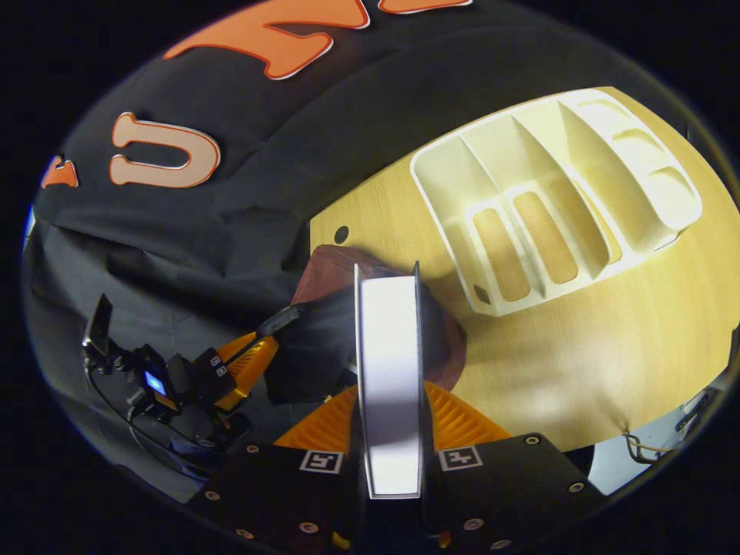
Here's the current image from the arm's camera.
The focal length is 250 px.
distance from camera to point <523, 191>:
335 mm.
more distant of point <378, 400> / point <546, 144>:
Point <546, 144>.
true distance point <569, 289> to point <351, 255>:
390 mm.
